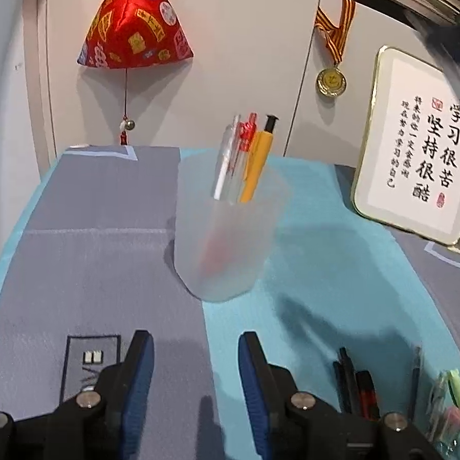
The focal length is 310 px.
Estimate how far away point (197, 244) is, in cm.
21.3
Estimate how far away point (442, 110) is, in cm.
29.3
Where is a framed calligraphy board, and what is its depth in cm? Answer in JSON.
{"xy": [421, 148], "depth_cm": 31.8}
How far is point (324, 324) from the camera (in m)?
0.241
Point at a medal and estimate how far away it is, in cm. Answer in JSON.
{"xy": [331, 81], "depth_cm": 52.9}
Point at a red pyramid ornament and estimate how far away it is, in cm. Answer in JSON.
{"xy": [137, 25], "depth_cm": 34.6}
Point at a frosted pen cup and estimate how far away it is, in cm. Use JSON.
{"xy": [229, 230], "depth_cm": 19.6}
